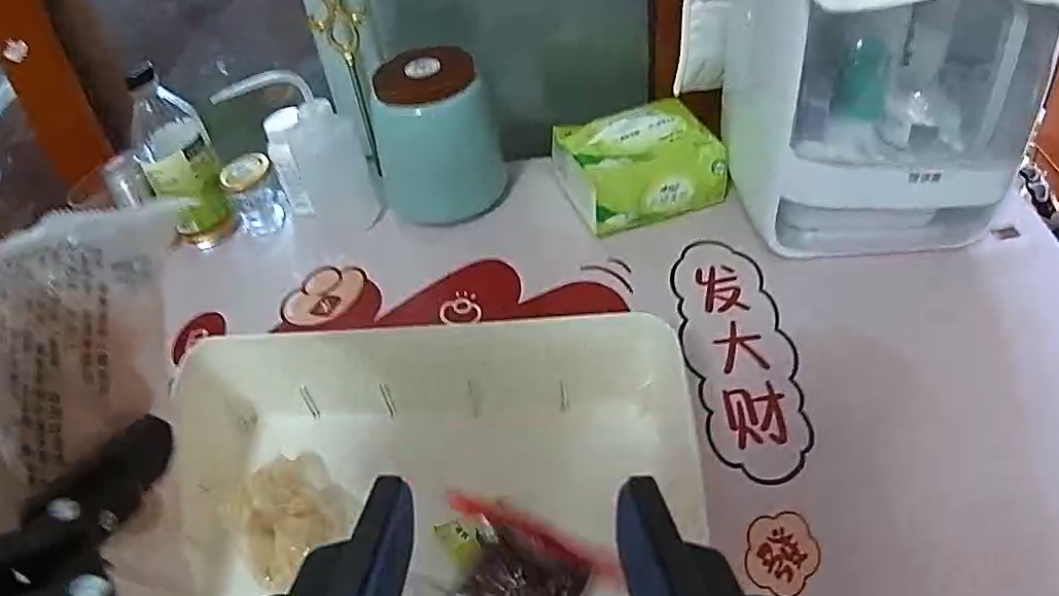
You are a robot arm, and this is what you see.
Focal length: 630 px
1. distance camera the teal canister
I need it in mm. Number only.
473
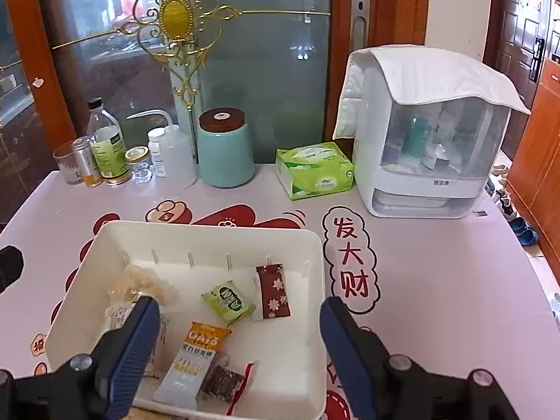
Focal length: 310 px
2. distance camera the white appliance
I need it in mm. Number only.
388
